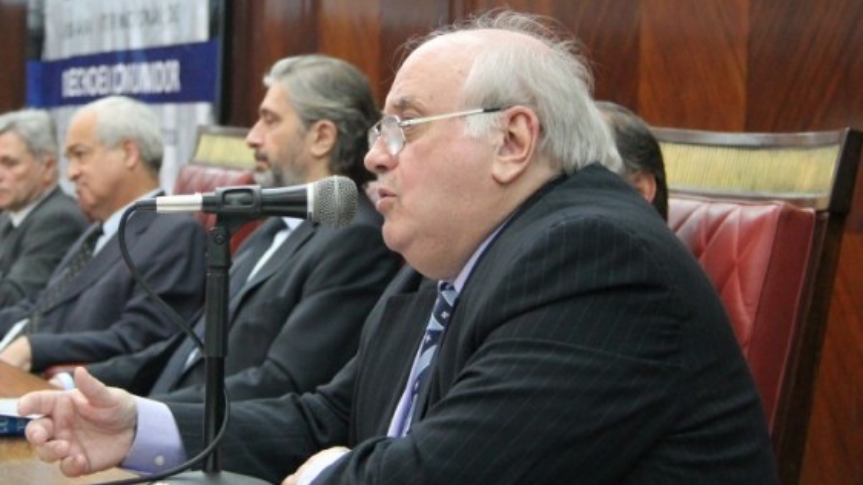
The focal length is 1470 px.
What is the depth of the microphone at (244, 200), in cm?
173.5
